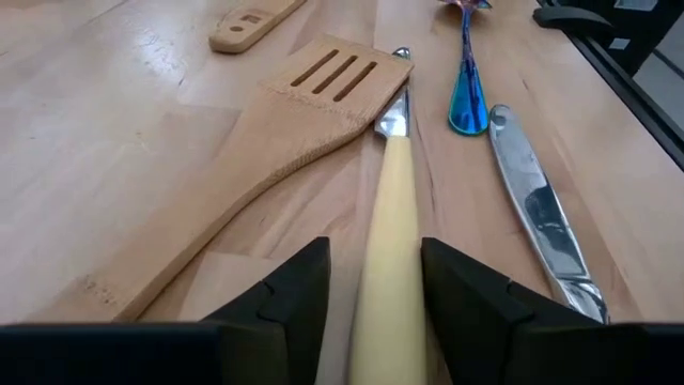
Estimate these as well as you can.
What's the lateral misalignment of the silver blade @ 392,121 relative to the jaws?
Right 1.0 cm.
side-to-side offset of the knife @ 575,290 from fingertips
Right 5.6 cm.
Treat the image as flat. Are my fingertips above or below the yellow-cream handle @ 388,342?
Above.
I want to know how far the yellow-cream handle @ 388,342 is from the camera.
Approximately 8.4 cm.
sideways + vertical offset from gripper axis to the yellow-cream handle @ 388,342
Right 0.1 cm and down 0.7 cm.
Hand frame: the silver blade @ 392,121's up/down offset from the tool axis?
Up 3.5 cm.
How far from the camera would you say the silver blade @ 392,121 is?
Approximately 14.8 cm.
